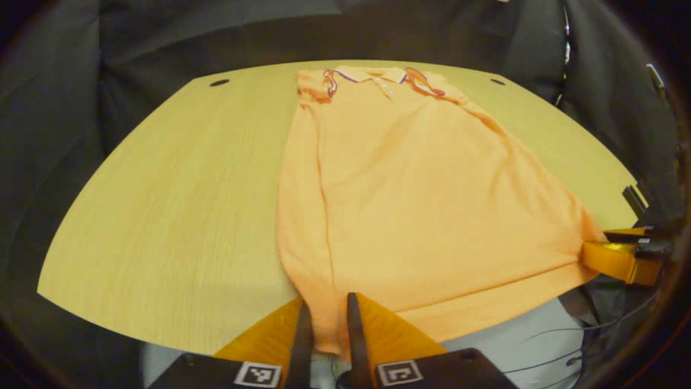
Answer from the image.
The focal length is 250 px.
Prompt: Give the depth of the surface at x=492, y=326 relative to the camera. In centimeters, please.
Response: 13 centimetres

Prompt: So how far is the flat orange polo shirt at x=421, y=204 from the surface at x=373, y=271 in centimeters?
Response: 9 centimetres

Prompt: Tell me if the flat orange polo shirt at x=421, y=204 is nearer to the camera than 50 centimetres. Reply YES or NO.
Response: YES

